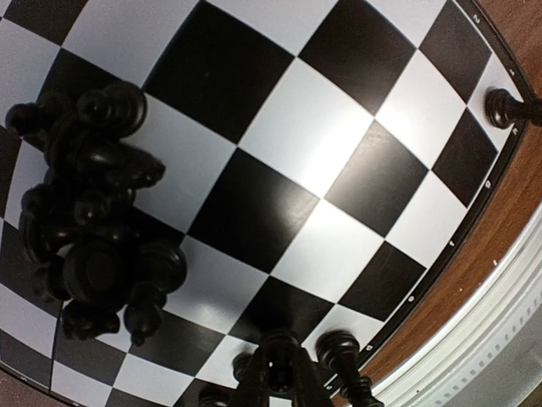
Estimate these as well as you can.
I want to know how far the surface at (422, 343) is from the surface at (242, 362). 4.9 inches
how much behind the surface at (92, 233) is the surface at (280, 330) 1.2 inches
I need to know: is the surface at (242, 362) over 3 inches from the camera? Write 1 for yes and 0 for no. 1
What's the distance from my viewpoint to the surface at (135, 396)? 4.3 inches
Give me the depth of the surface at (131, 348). 3.8 inches
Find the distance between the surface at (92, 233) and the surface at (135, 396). 3.7 inches
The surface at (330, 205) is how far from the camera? 3.6 inches
